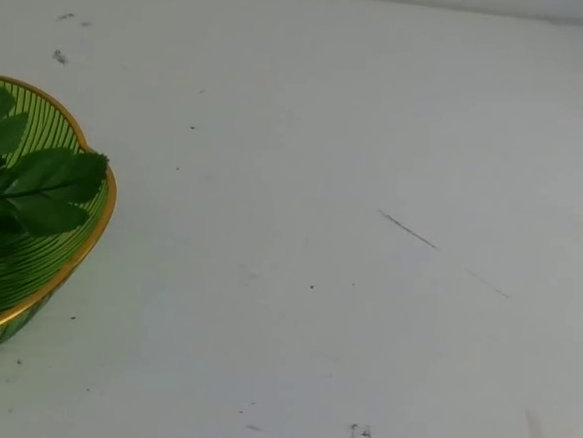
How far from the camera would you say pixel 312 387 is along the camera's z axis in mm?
348

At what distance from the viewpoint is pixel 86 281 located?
38.5 centimetres

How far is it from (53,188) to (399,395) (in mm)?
166

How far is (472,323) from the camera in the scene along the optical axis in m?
0.400

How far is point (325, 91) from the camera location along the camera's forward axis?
1.950 ft

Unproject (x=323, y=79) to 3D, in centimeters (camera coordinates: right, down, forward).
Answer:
(2.2, -9.2, 61.1)

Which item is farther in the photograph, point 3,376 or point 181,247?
point 181,247

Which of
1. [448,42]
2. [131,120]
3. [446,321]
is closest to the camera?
[446,321]

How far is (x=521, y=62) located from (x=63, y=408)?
1.605ft

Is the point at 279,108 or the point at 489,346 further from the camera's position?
the point at 279,108

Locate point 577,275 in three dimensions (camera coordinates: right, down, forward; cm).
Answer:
(14.1, 2.8, 44.7)

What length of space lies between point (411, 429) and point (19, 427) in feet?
0.466

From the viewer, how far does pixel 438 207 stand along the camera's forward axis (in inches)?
19.05

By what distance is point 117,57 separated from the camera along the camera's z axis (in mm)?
589

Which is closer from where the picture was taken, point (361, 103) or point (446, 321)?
point (446, 321)

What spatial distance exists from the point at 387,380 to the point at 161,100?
0.849 ft

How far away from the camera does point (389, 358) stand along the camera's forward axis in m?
0.370

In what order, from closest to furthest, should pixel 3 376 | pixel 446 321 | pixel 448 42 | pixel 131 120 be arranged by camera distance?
pixel 3 376, pixel 446 321, pixel 131 120, pixel 448 42

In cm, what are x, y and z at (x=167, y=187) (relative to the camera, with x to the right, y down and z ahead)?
(-6.3, -1.6, 46.1)

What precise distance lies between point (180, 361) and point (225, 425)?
3.8 centimetres

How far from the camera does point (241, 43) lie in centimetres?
64.3

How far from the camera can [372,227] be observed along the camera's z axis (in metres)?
0.457

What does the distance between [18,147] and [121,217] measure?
56mm
